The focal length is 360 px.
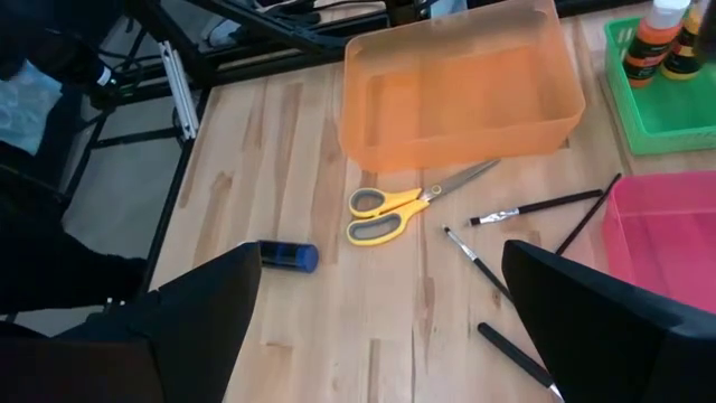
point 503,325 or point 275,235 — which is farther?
point 275,235

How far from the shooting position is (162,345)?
60mm

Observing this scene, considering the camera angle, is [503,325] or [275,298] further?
[275,298]

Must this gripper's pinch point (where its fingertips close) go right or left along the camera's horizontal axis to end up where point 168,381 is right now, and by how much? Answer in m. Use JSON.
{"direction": "left", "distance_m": 0.043}

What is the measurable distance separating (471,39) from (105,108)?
70.9 cm

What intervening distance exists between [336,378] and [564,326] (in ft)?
1.106

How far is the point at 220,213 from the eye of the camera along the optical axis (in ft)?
1.696

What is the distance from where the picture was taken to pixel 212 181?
21.64 inches

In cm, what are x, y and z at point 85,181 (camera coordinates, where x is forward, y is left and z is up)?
(204.3, 152.5, 9.2)

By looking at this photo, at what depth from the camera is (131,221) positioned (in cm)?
179.2

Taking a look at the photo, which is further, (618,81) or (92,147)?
(92,147)

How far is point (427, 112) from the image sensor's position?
0.483 meters

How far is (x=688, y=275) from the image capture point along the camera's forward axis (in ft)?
1.047

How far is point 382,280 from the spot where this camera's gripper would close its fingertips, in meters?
0.304

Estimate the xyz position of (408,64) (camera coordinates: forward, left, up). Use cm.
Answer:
(52.0, -7.6, 19.1)

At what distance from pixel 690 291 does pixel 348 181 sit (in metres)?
0.355

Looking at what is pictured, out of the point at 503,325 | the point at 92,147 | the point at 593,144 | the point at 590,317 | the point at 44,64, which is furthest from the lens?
the point at 92,147

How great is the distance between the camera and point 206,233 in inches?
20.04

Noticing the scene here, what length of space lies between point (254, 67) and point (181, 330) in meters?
0.622

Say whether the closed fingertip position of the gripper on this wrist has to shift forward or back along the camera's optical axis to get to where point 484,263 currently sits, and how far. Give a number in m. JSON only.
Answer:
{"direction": "forward", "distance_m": 0.268}

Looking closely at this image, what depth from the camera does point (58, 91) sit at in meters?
2.136

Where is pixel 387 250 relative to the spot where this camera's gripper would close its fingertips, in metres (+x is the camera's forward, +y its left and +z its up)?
(0.308, -0.026, -0.040)

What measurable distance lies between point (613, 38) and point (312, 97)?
1.273ft

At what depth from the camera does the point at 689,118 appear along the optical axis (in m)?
0.374

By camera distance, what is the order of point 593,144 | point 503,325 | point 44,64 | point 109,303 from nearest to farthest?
point 503,325 → point 593,144 → point 109,303 → point 44,64

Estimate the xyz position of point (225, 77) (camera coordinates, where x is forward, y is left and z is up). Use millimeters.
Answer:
(639, 229, 211)

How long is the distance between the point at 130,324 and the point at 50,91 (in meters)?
2.736
